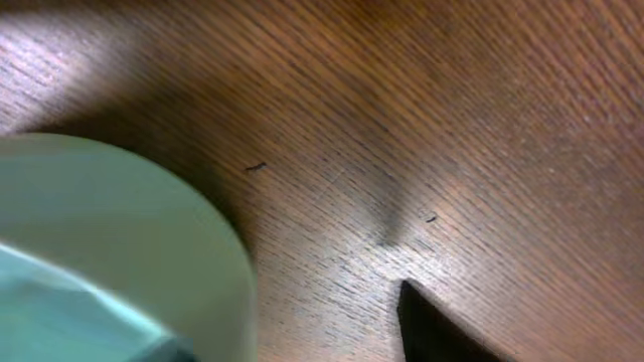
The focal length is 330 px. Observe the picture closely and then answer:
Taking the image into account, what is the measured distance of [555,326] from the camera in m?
0.116

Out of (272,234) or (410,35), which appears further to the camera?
(272,234)

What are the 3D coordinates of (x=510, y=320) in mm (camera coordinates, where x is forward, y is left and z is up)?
(116, -67, -50)

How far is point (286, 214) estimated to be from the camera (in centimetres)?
9.9

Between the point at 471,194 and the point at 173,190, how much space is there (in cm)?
8.1

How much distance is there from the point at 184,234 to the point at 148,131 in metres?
0.030

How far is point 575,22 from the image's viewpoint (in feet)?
0.223

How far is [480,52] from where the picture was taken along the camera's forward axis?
0.072m

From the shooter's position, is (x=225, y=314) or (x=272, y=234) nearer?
(x=225, y=314)

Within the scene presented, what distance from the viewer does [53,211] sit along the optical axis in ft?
0.207

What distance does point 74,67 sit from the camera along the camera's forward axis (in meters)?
0.080

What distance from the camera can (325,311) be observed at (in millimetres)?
120

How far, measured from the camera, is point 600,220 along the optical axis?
92 mm

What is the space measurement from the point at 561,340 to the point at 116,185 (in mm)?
155

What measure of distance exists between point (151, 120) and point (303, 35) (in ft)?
0.151

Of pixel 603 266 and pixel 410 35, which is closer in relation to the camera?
pixel 410 35

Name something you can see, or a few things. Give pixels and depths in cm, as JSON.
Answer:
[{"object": "bowl", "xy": [111, 231], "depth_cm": 6.8}]

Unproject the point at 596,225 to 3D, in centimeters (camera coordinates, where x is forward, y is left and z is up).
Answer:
(9.3, -7.9, -1.3)
